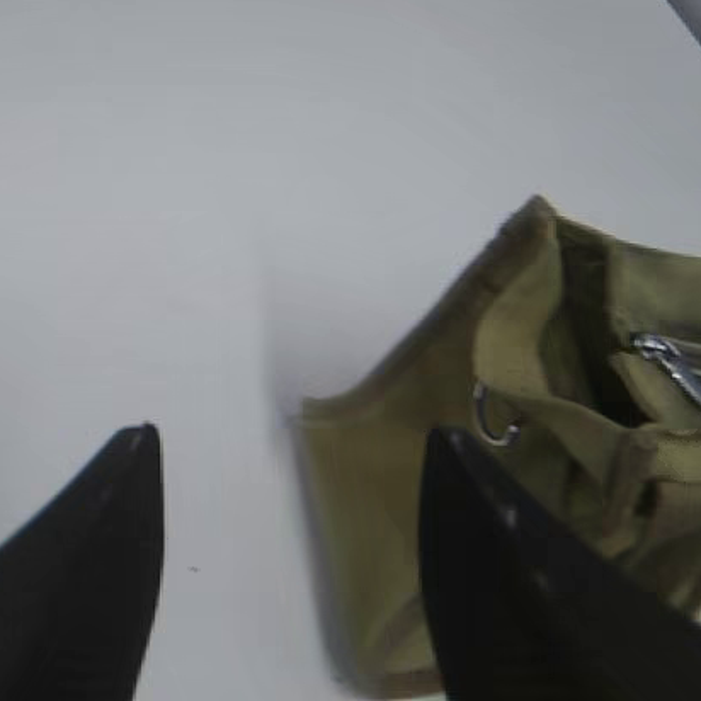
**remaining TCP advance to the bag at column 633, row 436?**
~11 cm.

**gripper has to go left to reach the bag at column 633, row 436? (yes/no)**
No.

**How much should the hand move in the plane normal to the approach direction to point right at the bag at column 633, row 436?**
Right: 10 cm, then down: 6 cm.

